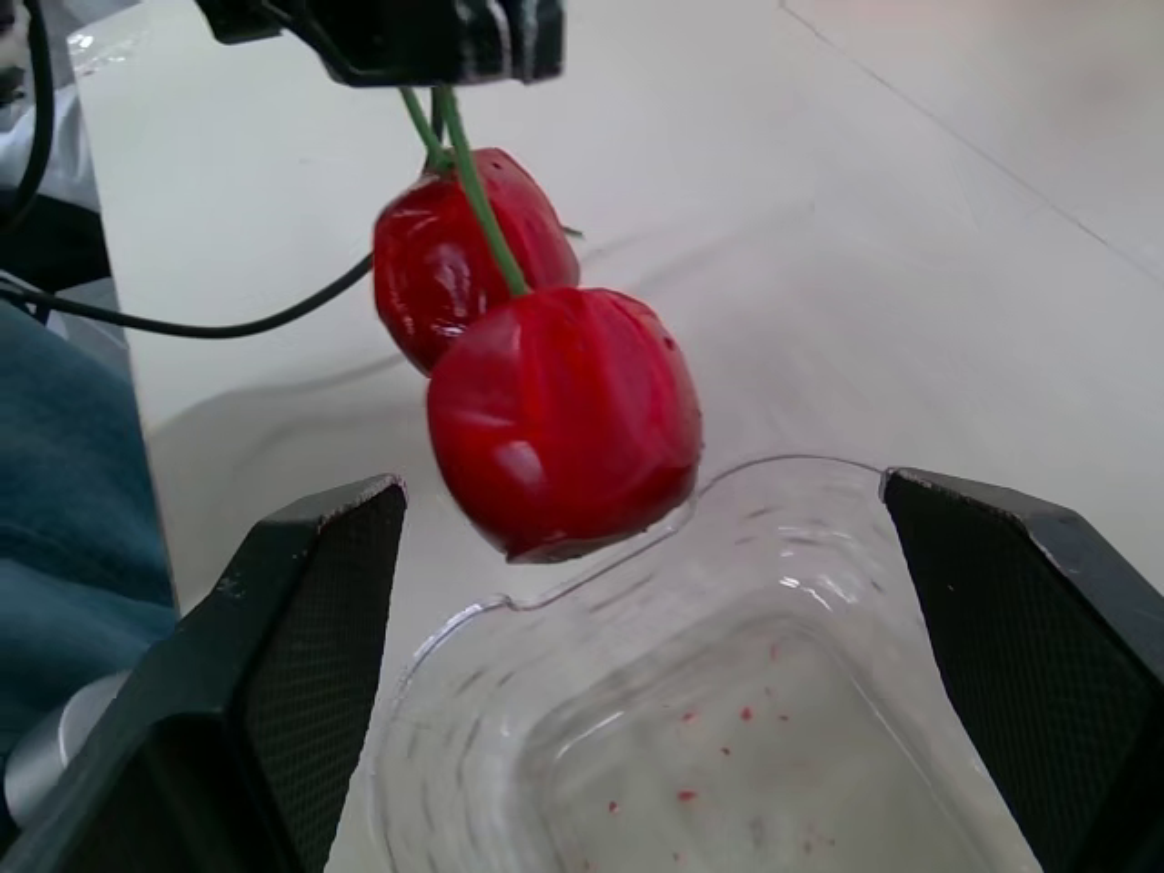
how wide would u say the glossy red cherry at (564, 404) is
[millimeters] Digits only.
27
